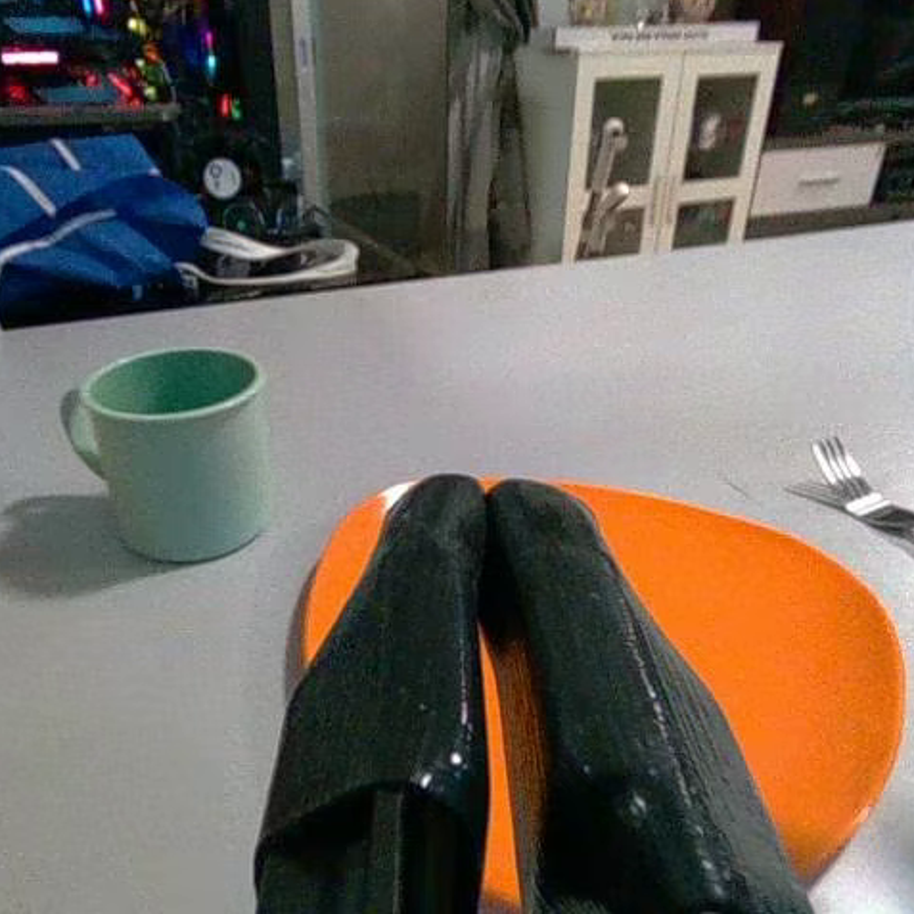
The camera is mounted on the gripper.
(1) From the viewpoint of someone looking out from the camera, is the green mug on their left or right? Return JSON.
Solution: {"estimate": "left"}
(2) Would cropping away the left half of this picture keep the green mug in view? Return JSON.
Solution: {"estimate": "no"}
